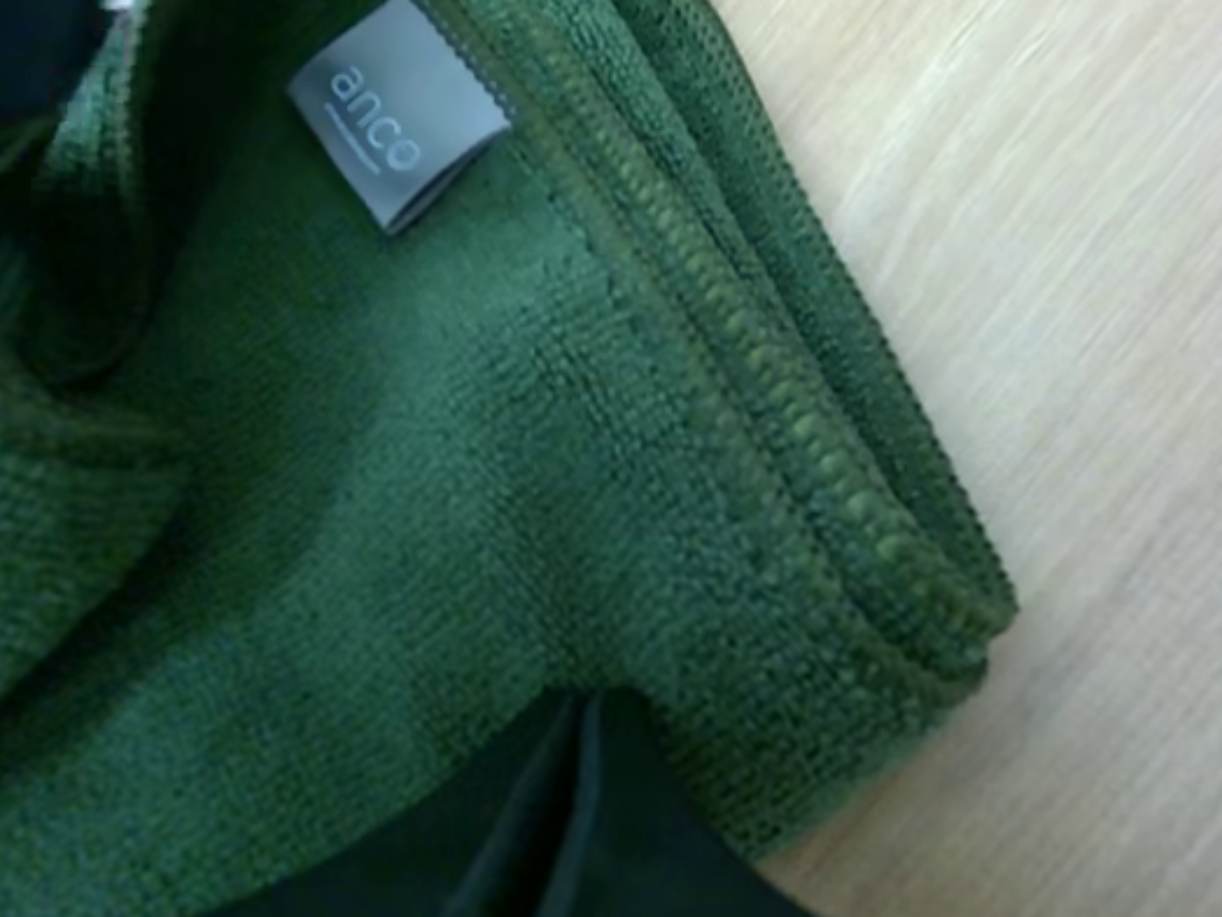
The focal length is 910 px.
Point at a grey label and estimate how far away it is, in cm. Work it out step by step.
Position in the image: (397, 113)
Edges: (333, 162), (461, 58)
Apparent span = √((461 - 333)² + (162 - 58)²) = 165 px
Physical span ≈ 2.5 cm
Distance = focal length × physical span / apparent span = 910 × 2.5 / 165 = 13.8 cm
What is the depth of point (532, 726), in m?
0.099
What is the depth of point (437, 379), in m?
0.125
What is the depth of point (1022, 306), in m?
0.136
